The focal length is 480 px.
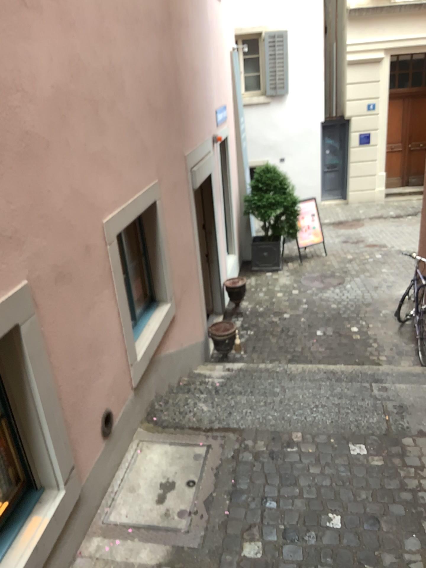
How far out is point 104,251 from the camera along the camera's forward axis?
2939mm

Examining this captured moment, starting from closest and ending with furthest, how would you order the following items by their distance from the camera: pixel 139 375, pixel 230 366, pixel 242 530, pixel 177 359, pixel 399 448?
1. pixel 242 530
2. pixel 399 448
3. pixel 139 375
4. pixel 177 359
5. pixel 230 366

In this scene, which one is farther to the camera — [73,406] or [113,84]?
[113,84]

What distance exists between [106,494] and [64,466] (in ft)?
2.05

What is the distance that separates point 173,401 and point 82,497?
4.31ft

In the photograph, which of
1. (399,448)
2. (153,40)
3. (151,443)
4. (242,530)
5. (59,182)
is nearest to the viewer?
(59,182)

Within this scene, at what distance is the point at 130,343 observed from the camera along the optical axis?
3357 millimetres

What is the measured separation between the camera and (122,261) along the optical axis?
3273mm

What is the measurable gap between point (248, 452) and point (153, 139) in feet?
8.28

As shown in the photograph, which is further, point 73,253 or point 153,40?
point 153,40

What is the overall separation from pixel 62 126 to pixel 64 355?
116 cm

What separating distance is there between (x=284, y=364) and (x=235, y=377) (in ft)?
2.32

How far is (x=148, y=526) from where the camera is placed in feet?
8.66

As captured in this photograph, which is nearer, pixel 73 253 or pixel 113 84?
pixel 73 253

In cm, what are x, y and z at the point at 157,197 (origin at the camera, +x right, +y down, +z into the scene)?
(-45, -66, 392)

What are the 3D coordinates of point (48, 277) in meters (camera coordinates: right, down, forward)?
(-0.78, 0.00, 2.27)

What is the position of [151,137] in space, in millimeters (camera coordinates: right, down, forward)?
(-495, -1135, 3861)

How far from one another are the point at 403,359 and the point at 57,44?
411cm

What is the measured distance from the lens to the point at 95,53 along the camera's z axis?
284cm

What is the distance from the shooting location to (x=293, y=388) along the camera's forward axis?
397cm

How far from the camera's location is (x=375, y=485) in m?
2.76

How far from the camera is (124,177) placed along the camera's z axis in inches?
129

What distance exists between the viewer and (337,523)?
254 cm
